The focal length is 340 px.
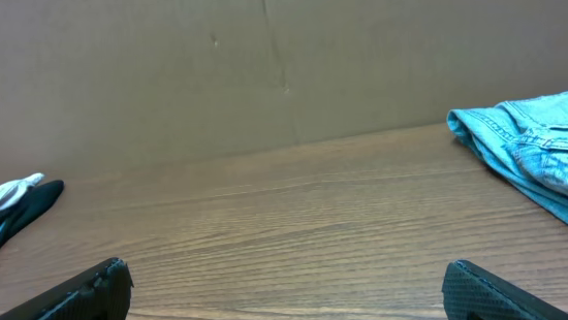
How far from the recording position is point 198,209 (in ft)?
1.726

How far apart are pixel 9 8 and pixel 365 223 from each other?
0.708 meters

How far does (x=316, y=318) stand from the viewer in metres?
0.299

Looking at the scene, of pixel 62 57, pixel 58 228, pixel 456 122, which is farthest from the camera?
pixel 62 57

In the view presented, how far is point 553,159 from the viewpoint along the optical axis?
0.311 m

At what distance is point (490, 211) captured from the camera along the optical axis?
363 mm

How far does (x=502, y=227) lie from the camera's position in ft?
1.108

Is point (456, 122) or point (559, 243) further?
point (456, 122)

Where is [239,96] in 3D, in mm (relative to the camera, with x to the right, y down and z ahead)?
(-83, -118, 619)

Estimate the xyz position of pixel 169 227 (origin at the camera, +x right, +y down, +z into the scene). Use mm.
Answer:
(-169, 100, 497)

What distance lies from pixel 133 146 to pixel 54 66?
0.208m

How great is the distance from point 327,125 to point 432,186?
0.243m

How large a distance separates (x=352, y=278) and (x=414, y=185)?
0.571 ft

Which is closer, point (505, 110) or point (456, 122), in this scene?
point (505, 110)

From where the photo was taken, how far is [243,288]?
0.353m

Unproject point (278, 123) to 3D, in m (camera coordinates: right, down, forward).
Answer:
(-0.010, -0.070, 0.636)

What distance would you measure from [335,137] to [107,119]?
18.30 inches

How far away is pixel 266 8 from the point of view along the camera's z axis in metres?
0.532

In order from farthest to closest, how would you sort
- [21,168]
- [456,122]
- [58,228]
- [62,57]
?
1. [21,168]
2. [62,57]
3. [58,228]
4. [456,122]

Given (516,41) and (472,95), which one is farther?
(472,95)

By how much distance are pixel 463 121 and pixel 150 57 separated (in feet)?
1.727

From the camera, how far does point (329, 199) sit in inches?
18.13

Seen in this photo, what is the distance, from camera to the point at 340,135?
2.070 ft
